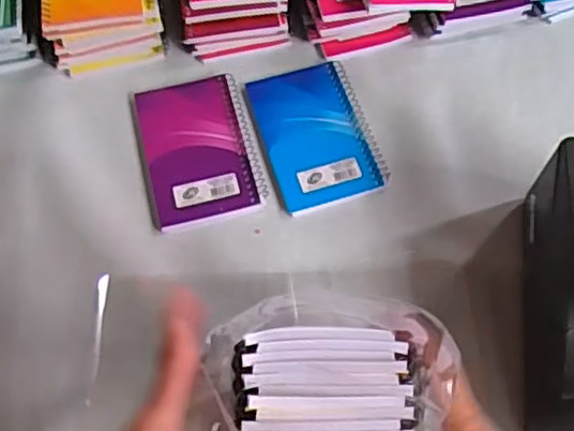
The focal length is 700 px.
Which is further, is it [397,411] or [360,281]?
[360,281]

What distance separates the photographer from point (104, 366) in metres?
0.486

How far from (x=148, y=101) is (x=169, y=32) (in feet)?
0.231

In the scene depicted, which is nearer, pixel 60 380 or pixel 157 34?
pixel 60 380

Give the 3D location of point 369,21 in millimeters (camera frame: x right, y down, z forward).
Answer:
(74, -172, 616)

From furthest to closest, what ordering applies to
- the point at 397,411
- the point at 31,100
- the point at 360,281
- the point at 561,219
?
the point at 31,100 > the point at 360,281 > the point at 561,219 > the point at 397,411

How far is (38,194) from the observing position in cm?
56.5

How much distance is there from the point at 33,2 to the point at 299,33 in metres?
0.229

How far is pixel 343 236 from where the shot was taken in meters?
0.550

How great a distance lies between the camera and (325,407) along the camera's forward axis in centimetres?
35.5

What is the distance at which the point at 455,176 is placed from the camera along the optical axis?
0.564 meters

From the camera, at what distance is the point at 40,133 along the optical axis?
594 millimetres

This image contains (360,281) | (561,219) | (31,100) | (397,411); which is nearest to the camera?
(397,411)

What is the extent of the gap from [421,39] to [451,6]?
0.127 feet

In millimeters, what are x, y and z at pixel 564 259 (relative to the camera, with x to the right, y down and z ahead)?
(183, 29, 450)

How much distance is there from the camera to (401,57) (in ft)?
2.042

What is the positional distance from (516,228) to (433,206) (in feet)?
0.221

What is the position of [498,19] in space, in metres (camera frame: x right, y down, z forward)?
(0.193, -0.178, 0.626)

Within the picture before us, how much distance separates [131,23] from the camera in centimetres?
61.7

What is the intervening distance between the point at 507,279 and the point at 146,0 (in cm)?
37.4

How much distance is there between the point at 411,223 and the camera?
550mm

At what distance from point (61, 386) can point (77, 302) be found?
6.0 cm
